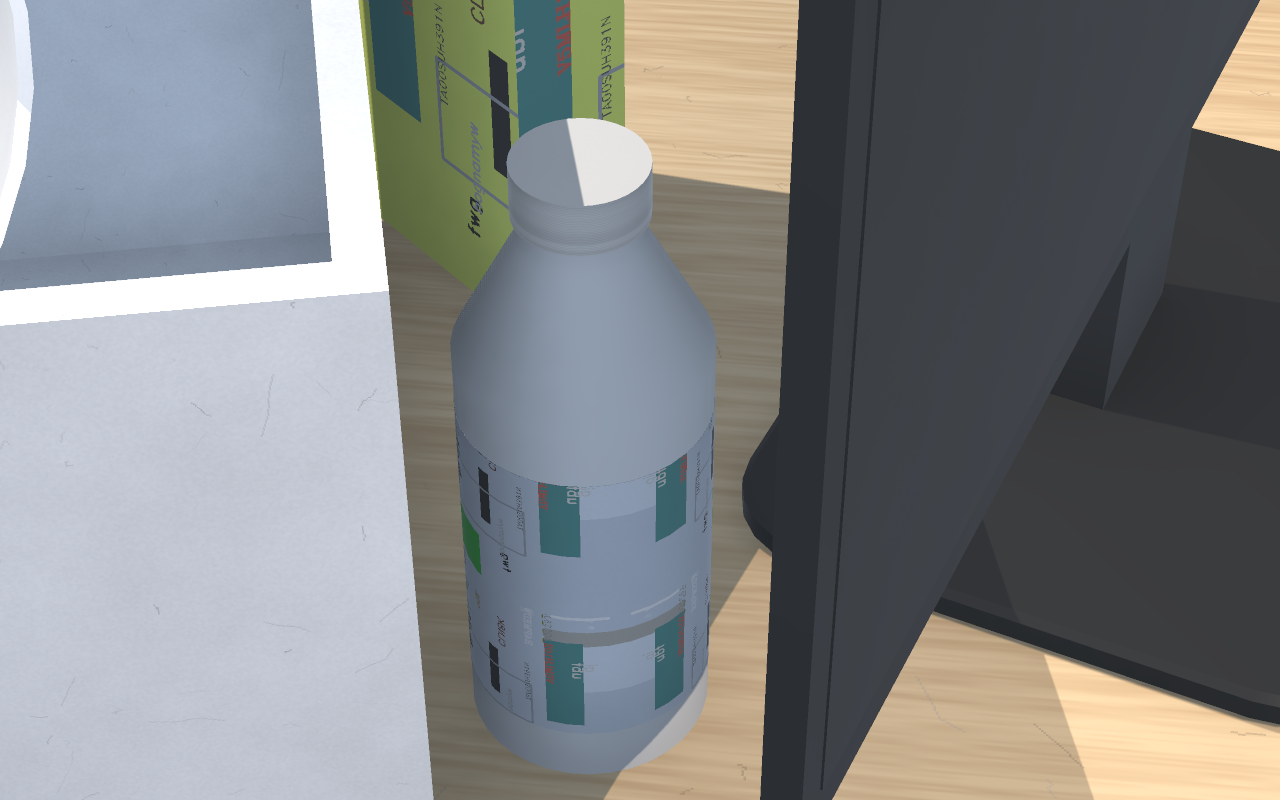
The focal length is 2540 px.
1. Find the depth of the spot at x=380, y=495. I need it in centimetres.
43.1 centimeters
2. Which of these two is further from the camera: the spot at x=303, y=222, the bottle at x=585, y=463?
the spot at x=303, y=222
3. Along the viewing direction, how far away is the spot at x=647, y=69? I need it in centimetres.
82.7 centimeters
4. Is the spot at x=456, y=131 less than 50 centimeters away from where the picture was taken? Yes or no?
no
